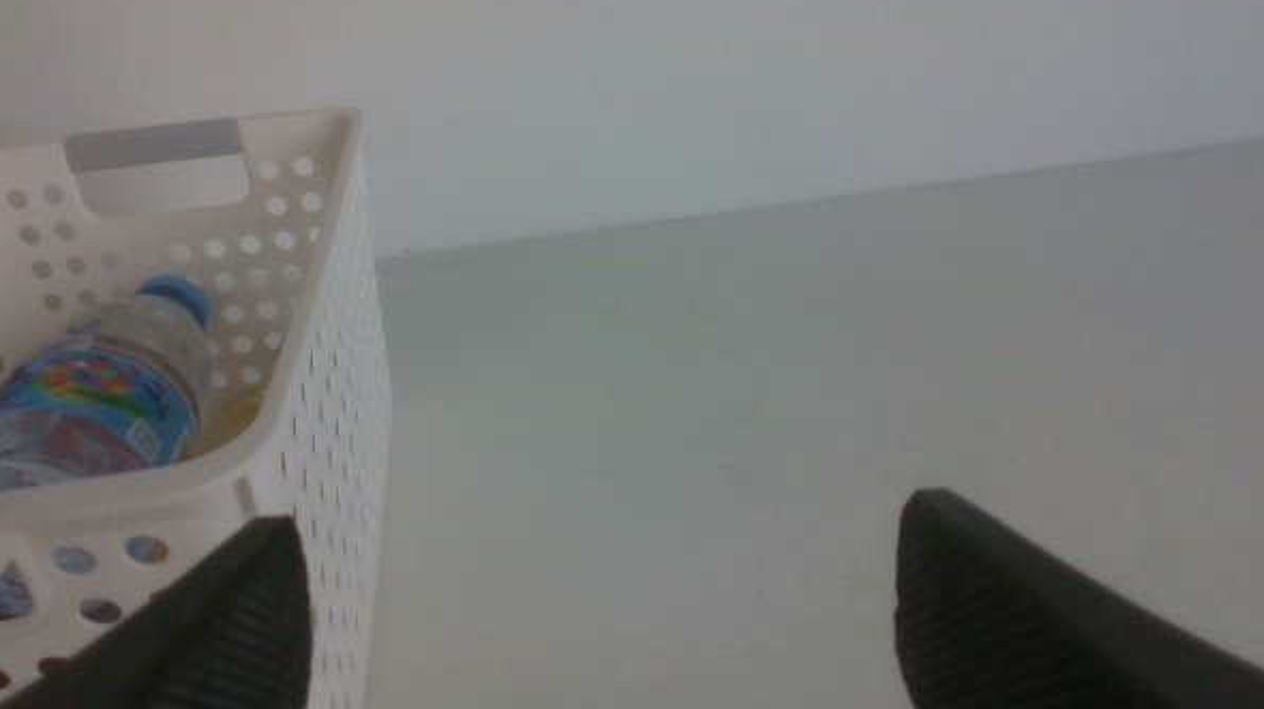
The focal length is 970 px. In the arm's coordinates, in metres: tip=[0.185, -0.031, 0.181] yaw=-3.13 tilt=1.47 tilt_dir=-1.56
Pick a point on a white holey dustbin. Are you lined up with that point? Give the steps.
White holey dustbin: pixel (335, 345)
Where the gripper would land if lowered vertically: below the picture
Offset right in the picture ~ -0.084 m
Offset up in the picture ~ 0.178 m
Picture right, in the arm's axes = (cos(yaw), sin(yaw)) = (cos(-3.13), sin(-3.13)) = (-1.000, -0.012)
Picture up, in the arm's axes = (-sin(yaw), cos(yaw)) = (0.012, -1.000)
Move = offset right * picture right + offset up * picture up = -0.084 * (-1.000, -0.012) + 0.178 * (0.012, -1.000) = (0.086, -0.177) m
Target = tip + move = (0.185, -0.031) + (0.086, -0.177) = (0.271, -0.208) m
Length of the move = sqrt(0.086**2 + (-0.177)**2) = 0.197 m
Lined up (within 0.02 m)? 0.197 >= 0.02, so no
